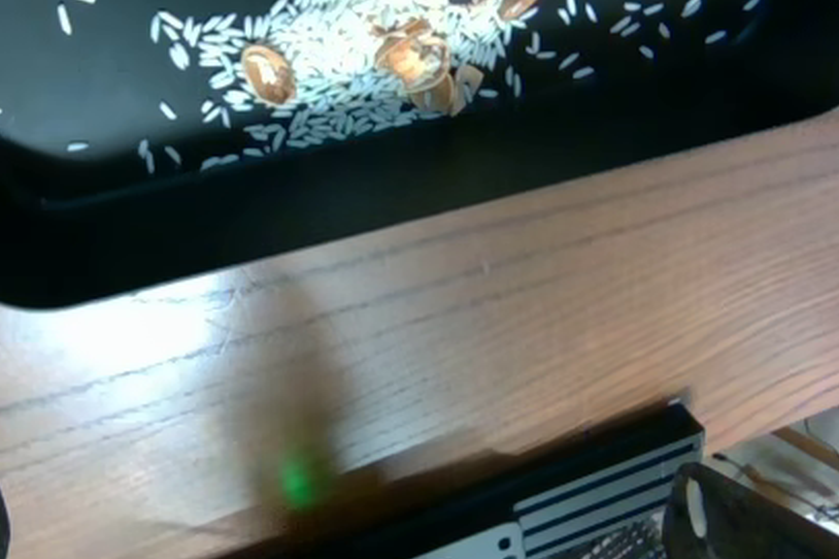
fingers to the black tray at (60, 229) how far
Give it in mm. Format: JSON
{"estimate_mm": 139}

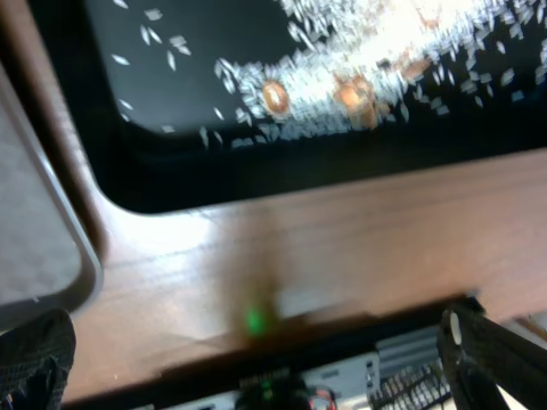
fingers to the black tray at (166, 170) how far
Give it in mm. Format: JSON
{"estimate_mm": 130}

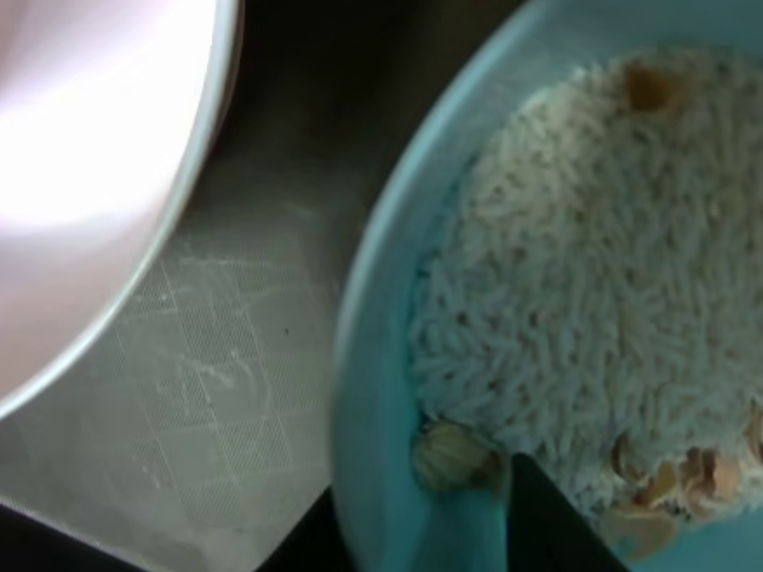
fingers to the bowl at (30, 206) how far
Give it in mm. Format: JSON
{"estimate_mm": 85}

